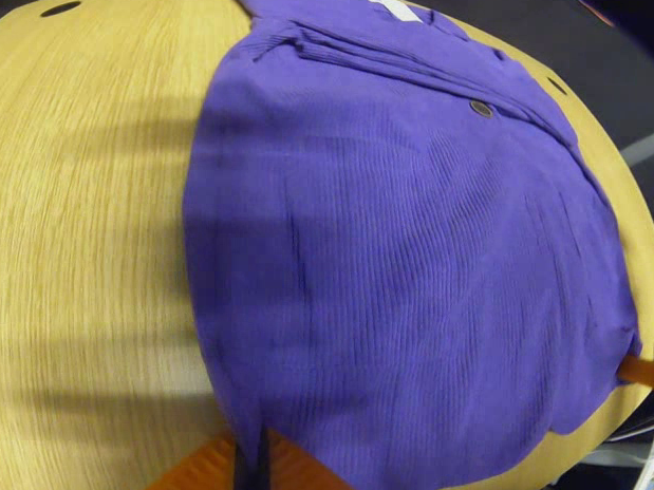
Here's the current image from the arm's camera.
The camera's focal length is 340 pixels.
Please report the distance between the lens and the spot at pixel (509, 163). Answer: about 22.4 cm
Give me the range from the camera to the spot at pixel (91, 72). Answer: about 17.6 cm
Find the distance between the purple garment @ (396, 265) and the camera. Answer: about 15.9 cm
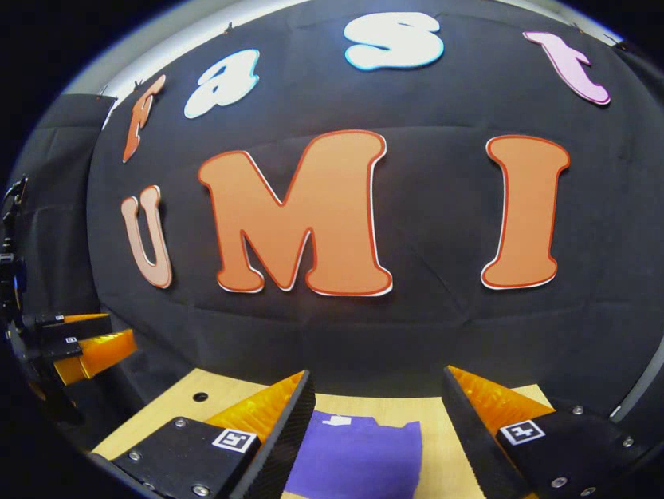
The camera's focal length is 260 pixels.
Please report the distance between the lens and the spot at pixel (516, 208). Answer: about 32.9 cm
Give me the range from the camera to the garment @ (359, 461). Answer: about 35.4 cm
Find the distance between the spot at pixel (317, 226) and the camera. Answer: about 42.2 cm
